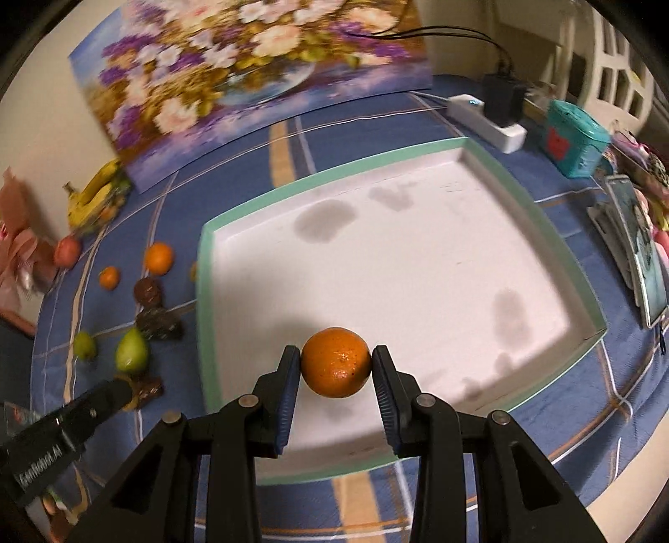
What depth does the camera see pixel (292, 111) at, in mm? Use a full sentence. Relative to the camera, pixel (292, 111) sits at a depth of 344 mm.
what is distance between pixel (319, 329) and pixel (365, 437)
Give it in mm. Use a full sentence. A straight line from pixel (319, 329) to pixel (365, 437) would be 84 mm long.
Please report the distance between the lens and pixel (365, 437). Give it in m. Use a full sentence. Pixel (365, 437) is at a depth of 0.146 m.
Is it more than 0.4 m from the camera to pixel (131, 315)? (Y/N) N.
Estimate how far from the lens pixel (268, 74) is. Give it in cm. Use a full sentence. From where the picture was taken, pixel (268, 74) is about 28.8 cm away.
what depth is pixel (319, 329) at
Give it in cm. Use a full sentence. The z-distance from the camera to pixel (319, 329) is 18.6 cm.
